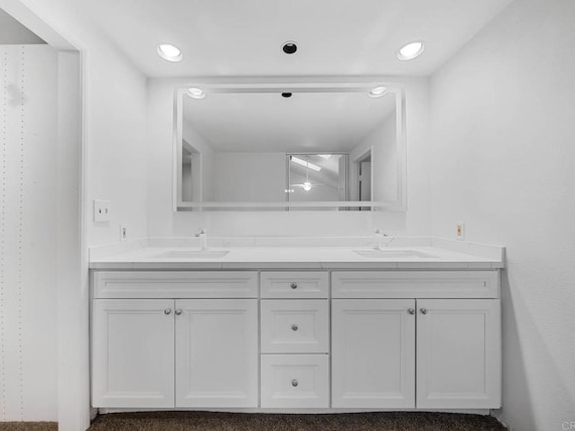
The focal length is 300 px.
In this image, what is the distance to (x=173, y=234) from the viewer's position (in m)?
2.10

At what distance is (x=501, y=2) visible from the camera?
57.3 inches

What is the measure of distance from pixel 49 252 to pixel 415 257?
2.08 m

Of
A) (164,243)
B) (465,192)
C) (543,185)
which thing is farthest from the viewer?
(164,243)

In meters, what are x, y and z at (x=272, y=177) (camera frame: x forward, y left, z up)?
(2.12, 0.11, 0.27)

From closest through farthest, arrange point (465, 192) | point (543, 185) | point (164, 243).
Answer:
point (543, 185) → point (465, 192) → point (164, 243)

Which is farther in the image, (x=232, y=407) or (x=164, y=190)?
(x=164, y=190)

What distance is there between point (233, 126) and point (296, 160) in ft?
1.70

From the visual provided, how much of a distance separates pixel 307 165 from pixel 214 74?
0.91m

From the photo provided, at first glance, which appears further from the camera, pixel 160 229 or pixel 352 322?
pixel 160 229

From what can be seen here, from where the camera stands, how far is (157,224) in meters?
2.09

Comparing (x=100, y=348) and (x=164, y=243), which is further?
(x=164, y=243)

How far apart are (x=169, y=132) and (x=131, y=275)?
110 centimetres

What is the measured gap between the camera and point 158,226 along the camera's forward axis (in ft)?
6.86

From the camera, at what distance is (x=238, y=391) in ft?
4.81

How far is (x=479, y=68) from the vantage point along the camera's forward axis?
166cm

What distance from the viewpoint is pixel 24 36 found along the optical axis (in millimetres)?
1705

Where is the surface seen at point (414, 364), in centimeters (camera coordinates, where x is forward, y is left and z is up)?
(149, -63, -74)

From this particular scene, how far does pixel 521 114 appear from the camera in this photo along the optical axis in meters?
1.40

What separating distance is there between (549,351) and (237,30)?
213cm

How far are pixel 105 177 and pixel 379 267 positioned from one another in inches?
61.3

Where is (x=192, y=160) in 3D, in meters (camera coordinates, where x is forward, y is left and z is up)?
(2.11, 0.68, 0.40)

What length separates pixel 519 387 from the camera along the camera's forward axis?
1.42m
